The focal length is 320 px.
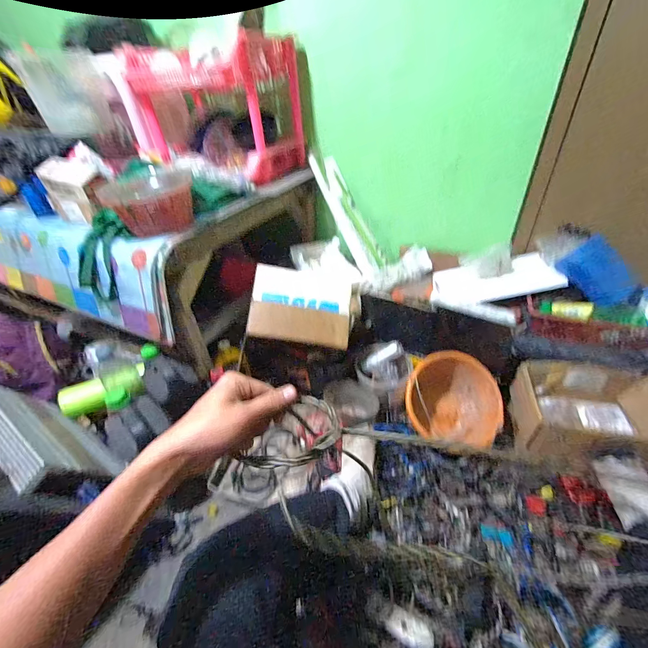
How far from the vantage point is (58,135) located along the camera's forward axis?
935 mm

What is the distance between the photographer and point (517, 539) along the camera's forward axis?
0.668 m

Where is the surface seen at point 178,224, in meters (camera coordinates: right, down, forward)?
(-0.331, -0.225, 0.719)

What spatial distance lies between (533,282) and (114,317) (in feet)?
3.746

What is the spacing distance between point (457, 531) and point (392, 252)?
2.925 ft

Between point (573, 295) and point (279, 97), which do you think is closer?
point (573, 295)

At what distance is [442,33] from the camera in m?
0.785

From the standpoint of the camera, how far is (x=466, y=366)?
0.879 m

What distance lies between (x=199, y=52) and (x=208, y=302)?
2.350ft

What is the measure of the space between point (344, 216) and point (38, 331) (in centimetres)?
101.0

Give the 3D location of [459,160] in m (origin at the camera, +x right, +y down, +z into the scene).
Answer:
(0.393, -0.477, 0.923)

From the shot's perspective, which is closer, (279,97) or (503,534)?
(503,534)

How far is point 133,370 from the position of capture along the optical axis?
0.847 metres

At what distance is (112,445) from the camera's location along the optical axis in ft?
2.435

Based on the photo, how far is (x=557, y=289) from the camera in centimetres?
86.8

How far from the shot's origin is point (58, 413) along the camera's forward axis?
83.2 cm

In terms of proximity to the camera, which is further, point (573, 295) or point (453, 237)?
point (453, 237)

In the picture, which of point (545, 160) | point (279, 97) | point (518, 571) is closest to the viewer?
point (518, 571)

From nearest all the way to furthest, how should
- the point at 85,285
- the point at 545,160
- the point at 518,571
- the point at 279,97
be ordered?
the point at 518,571 → the point at 85,285 → the point at 545,160 → the point at 279,97

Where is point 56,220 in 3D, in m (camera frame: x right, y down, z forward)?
(-0.758, -0.293, 0.896)

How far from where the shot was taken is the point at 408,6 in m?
0.790

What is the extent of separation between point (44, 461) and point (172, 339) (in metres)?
0.321

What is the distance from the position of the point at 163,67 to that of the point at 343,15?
512 mm
